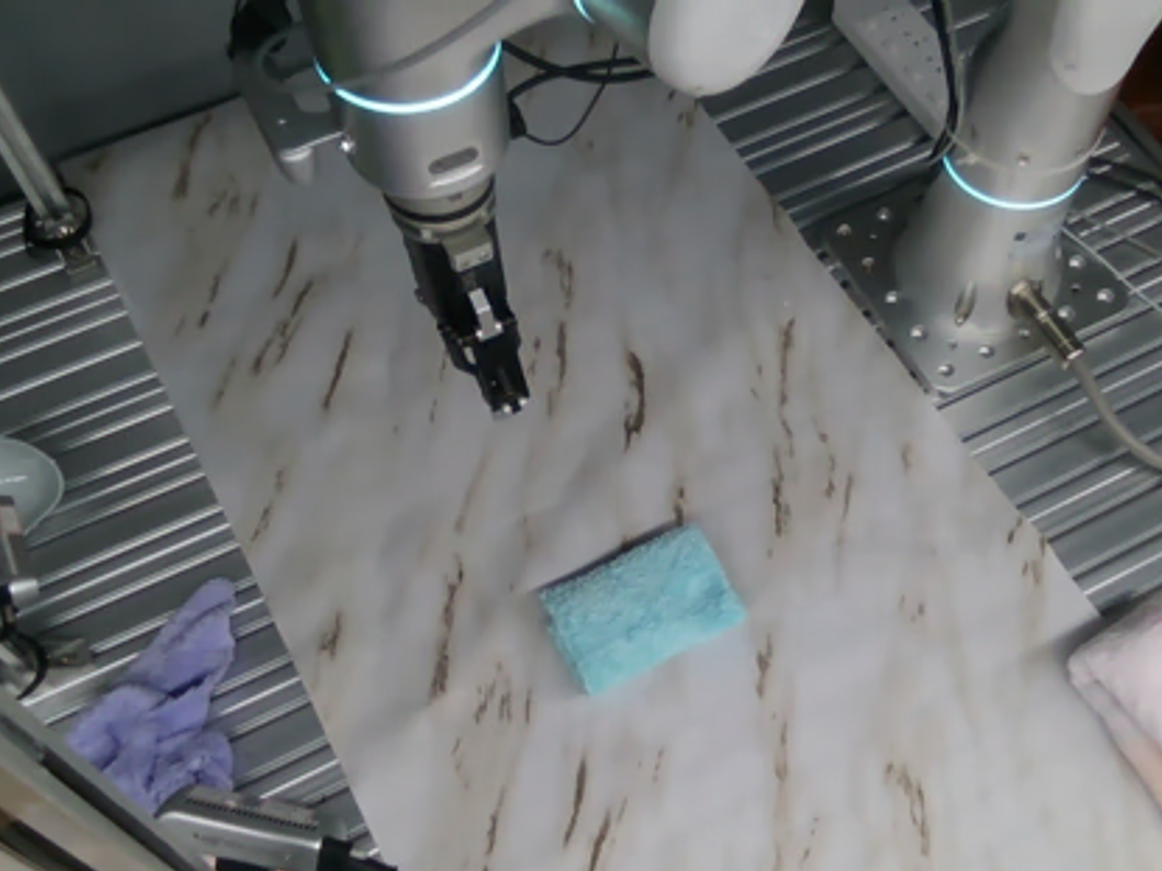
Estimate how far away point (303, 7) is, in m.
0.64
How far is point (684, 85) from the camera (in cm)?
64.8
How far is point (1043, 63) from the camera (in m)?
0.95
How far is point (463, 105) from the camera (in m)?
0.70
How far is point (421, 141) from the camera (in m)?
0.70
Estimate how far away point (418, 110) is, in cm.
68.4
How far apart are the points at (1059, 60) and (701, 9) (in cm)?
43.4
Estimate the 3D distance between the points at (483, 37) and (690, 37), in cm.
12.3
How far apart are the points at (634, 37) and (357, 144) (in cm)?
18.0
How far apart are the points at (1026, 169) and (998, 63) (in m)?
0.10
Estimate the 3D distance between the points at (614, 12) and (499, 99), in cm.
11.3
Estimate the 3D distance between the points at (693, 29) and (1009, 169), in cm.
50.8
